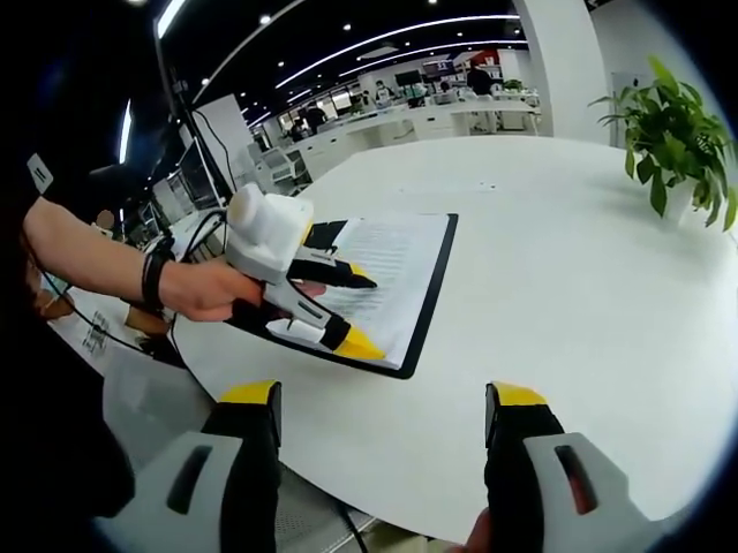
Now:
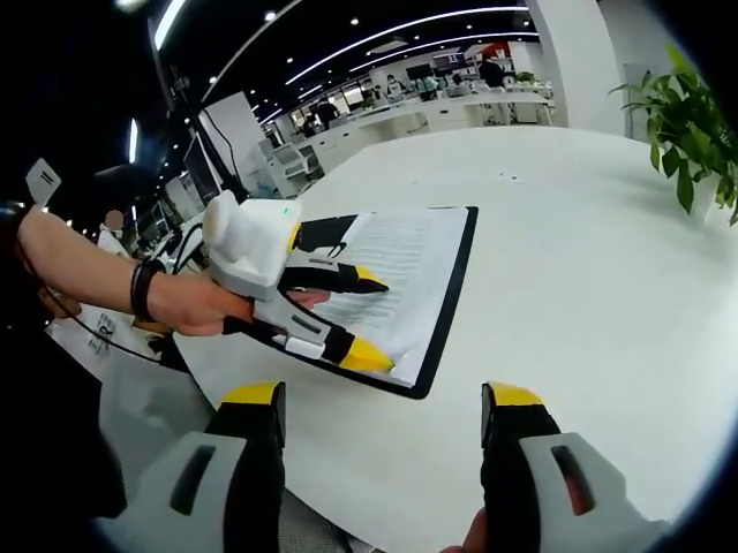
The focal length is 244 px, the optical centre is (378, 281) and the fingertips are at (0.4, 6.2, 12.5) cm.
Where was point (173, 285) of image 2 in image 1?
[185, 271]
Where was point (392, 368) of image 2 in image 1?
[382, 358]
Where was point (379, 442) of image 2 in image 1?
[371, 419]
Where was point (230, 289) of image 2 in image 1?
[245, 273]
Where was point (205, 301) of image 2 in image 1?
[218, 285]
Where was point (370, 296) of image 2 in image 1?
[361, 292]
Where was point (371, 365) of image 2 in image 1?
[364, 354]
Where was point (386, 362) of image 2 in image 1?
[376, 351]
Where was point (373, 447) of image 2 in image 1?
[365, 423]
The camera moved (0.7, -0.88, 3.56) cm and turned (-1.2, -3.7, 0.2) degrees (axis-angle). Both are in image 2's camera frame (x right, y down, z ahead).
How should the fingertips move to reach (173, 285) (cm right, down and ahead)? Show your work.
Same point in image 1: (185, 271)
Lens distortion: too large to triangulate
Depth ≈ 16.7 cm
Right of the camera ≈ -19.0 cm
Down from the camera ≈ 0.4 cm
Offset = (right, down, depth) - fingertips = (-19.0, 0.4, 16.7) - (0.4, 6.2, 12.5) = (-19.4, -5.8, 4.2) cm
Between the fingers? no
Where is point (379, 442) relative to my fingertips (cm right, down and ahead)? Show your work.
Same point in image 1: (371, 419)
Lens distortion: too large to triangulate
Depth ≈ 17.6 cm
Right of the camera ≈ 0.2 cm
Down from the camera ≈ 13.9 cm
Offset = (right, down, depth) - fingertips = (0.2, 13.9, 17.6) - (0.4, 6.2, 12.5) = (-0.2, 7.7, 5.1) cm
Between the fingers? no
